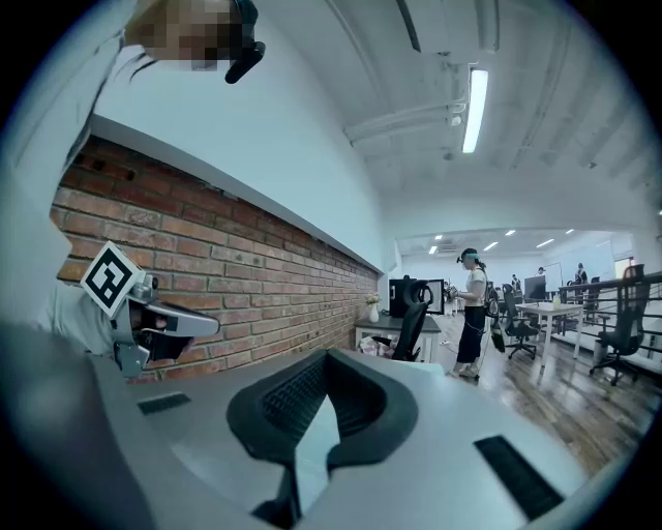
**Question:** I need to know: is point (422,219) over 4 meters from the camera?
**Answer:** no

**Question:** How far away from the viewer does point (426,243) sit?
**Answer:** approx. 4.85 meters

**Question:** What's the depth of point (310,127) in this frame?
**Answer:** approx. 0.79 meters

